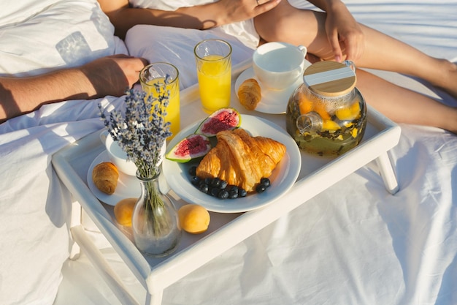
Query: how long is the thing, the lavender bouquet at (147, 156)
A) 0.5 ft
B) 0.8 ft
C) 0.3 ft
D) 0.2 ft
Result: B)
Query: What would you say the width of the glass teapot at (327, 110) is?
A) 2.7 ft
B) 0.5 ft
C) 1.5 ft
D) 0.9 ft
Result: B)
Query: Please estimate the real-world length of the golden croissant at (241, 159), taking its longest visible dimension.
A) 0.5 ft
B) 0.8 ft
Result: A)
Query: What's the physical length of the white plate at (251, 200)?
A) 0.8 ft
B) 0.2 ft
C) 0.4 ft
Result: A)
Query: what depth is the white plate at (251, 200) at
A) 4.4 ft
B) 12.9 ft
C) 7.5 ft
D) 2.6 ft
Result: A)
